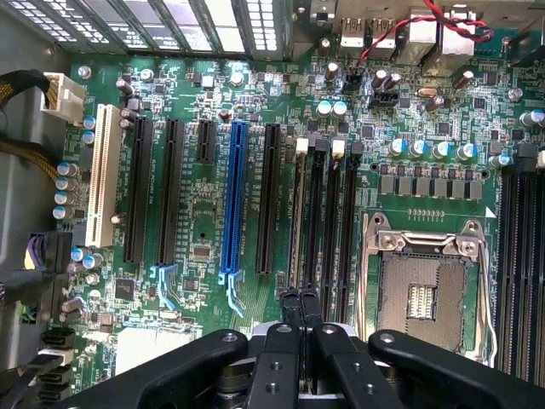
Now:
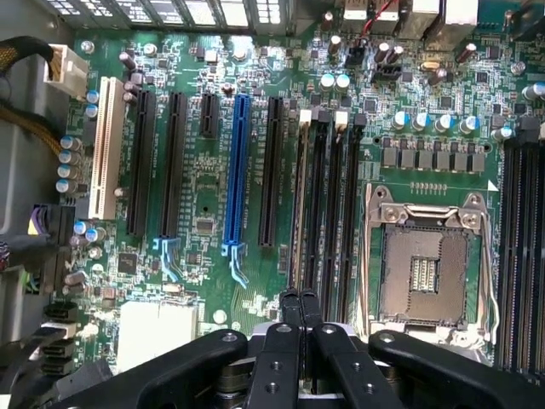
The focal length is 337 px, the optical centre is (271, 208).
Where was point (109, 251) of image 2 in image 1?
[106, 277]
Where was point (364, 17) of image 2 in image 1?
[360, 44]
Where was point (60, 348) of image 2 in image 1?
[58, 375]
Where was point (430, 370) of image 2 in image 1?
on the gripper
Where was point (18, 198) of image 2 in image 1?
[14, 226]
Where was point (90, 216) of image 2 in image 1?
[87, 243]
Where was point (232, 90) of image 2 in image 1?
[228, 116]
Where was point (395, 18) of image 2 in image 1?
[392, 45]
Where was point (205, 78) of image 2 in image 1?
[202, 104]
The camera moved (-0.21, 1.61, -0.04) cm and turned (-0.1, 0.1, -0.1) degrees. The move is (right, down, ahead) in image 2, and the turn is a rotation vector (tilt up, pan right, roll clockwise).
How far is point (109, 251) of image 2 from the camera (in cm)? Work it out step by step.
Match in image 1: (106, 277)
Lens distortion: small
Corrected for the turn = (106, 277) rotated by (0.1, -0.1, 0.1) degrees = (105, 276)
Shift in y = 276 - 251 = 25 px
Pixels from centre = 276 - 208 = 68 px
Depth = (focal length * move down - pixels from centre * move ahead) / shift = (337 * 1.61 - 68 * (-0.04)) / 25 = (542.57 - (-2.72)) / 25 = 545.29 / 25 = 21.8 cm
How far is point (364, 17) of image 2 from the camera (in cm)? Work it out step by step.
Match in image 1: (360, 44)
Lens distortion: small
Corrected for the turn = (360, 44) rotated by (0.1, -0.1, 0.1) degrees = (360, 44)
Shift in y = 44 - 17 = 27 px
Pixels from centre = 44 - 208 = -164 px
Depth = (focal length * move down - pixels from centre * move ahead) / shift = (337 * 1.61 - (-164) * (-0.04)) / 27 = (542.57 - 6.56) / 27 = 536.01 / 27 = 19.9 cm
